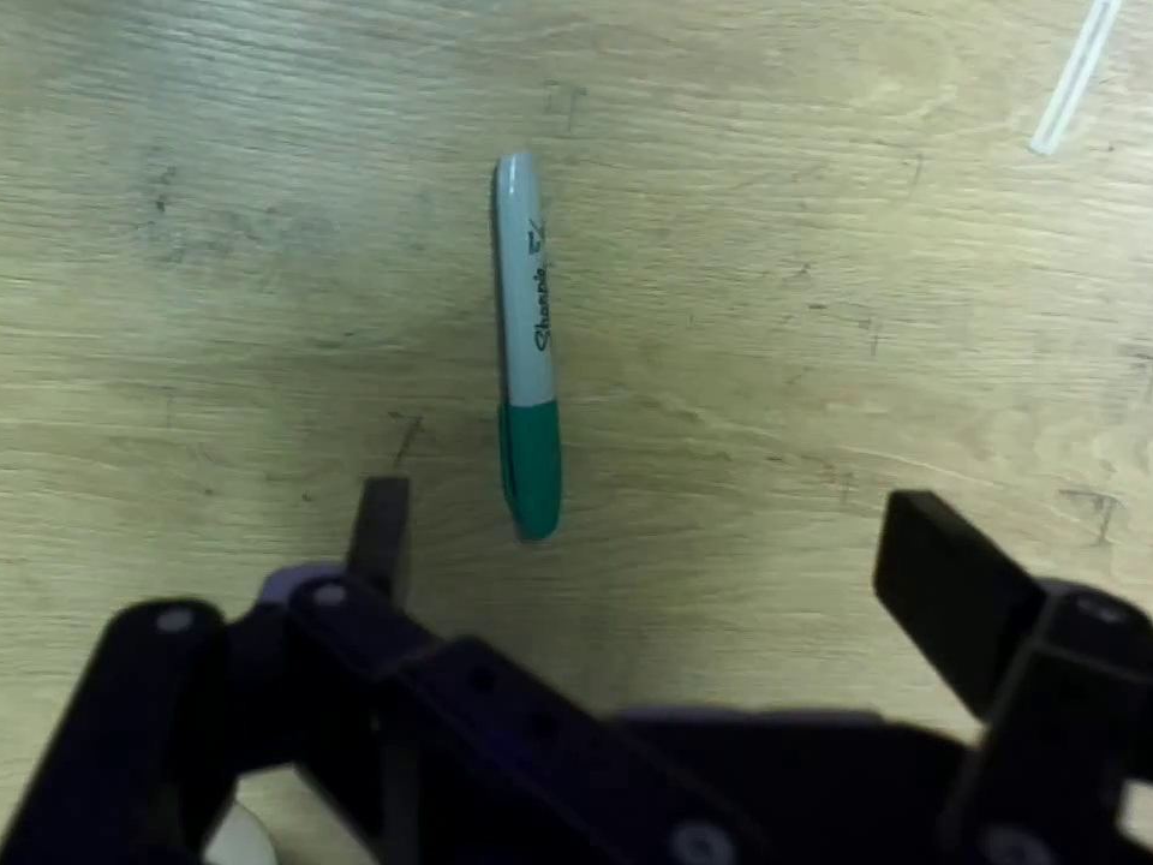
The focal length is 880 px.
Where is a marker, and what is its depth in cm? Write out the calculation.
Position in the image: (531, 341)
Edges: (516, 153), (534, 540)
Span in pixels = √((534 − 516)² + (540 − 153)²) = 387 px
Real span ≈ 13.9 cm
Distance from the camera = focal length × real span ÷ span in pixels = 880 × 13.9 ÷ 387 = 31.6 cm
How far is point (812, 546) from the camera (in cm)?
36.4
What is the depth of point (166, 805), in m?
0.083
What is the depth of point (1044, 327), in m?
0.348
